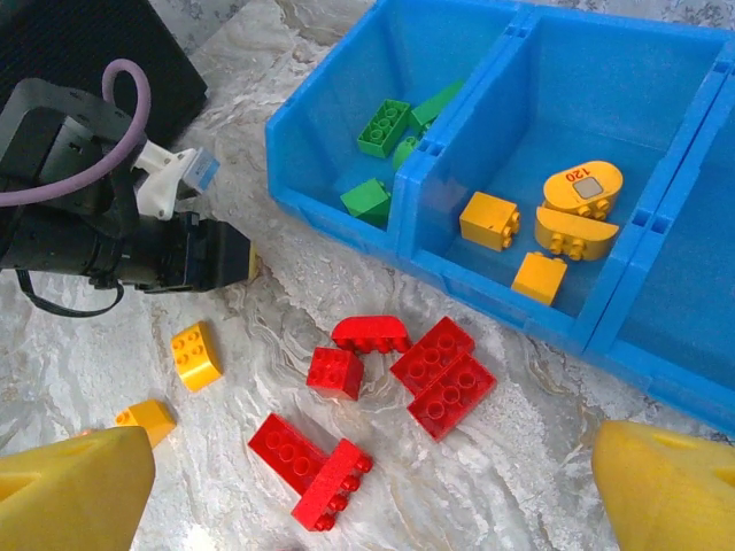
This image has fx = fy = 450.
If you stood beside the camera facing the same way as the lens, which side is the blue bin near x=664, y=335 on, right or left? right
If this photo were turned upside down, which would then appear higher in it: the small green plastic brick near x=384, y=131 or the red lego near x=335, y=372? the red lego
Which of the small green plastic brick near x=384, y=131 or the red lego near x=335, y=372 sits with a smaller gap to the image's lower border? the red lego
